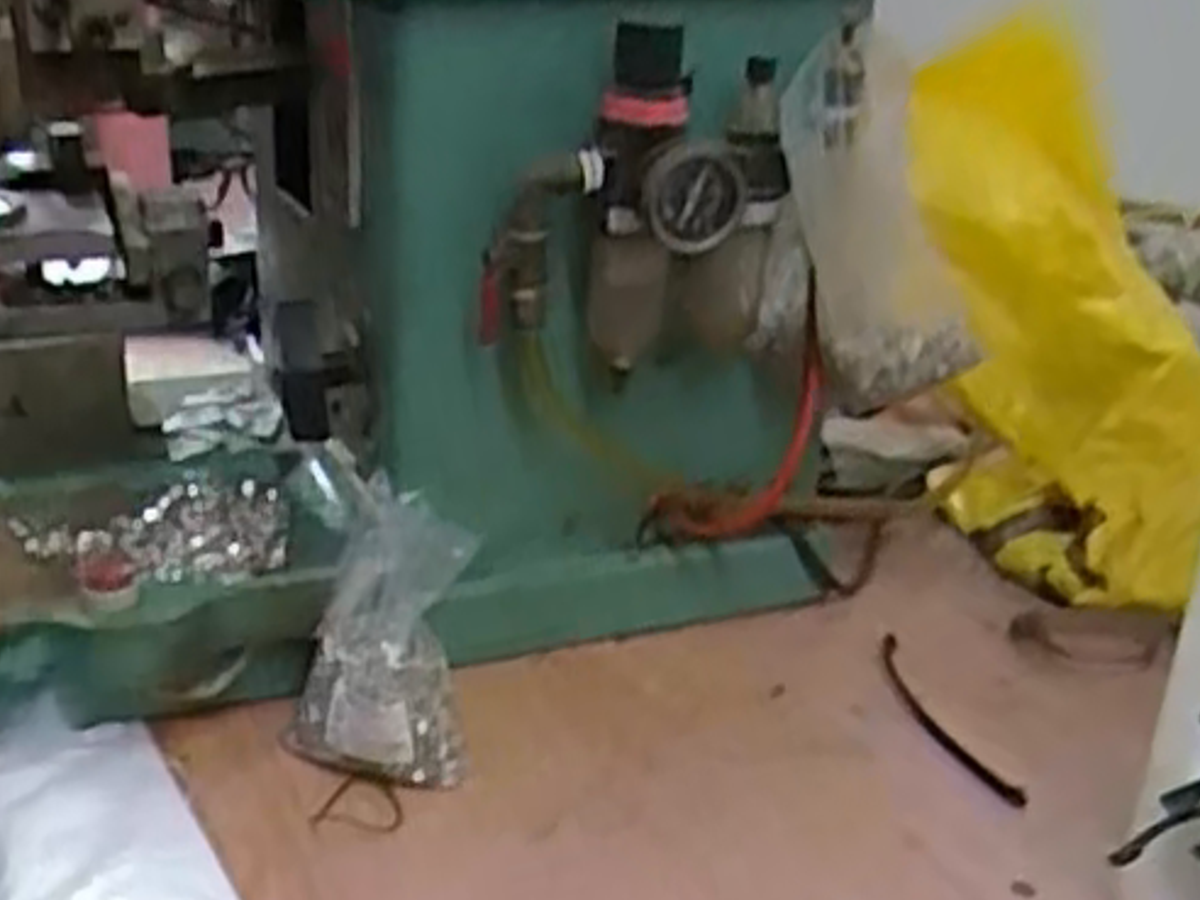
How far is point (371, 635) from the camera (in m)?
0.610
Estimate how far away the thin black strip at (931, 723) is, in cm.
69.4
